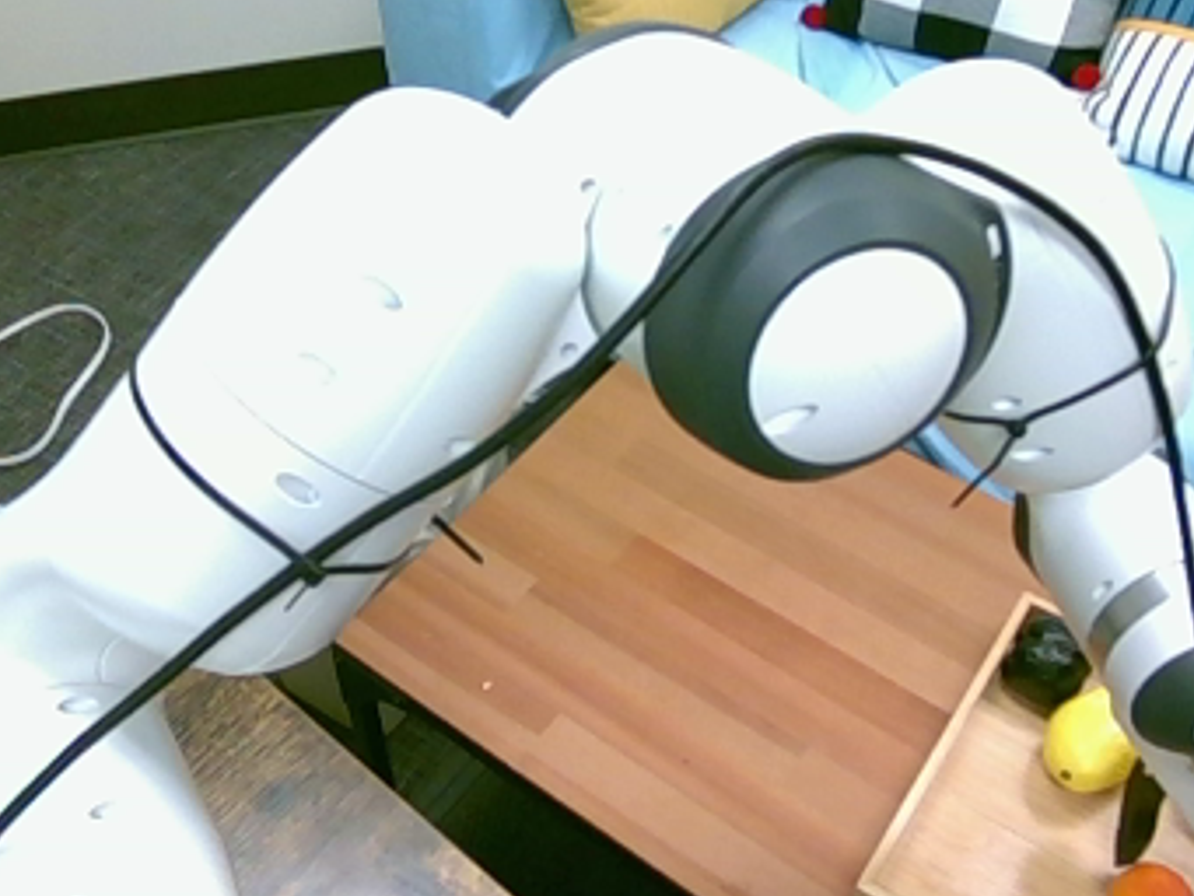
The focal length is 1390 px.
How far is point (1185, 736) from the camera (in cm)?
67.1
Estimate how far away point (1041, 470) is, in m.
0.536
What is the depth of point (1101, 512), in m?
0.729
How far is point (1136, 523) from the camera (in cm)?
71.6
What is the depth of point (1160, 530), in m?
0.709
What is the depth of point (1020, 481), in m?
0.547
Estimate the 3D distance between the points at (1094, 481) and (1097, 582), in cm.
19.7
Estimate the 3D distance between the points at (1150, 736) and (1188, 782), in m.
0.185
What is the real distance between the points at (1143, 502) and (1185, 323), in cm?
23.4
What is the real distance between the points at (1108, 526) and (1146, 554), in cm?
2.7
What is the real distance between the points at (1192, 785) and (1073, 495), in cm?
38.6
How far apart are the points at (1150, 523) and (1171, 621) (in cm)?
6.1
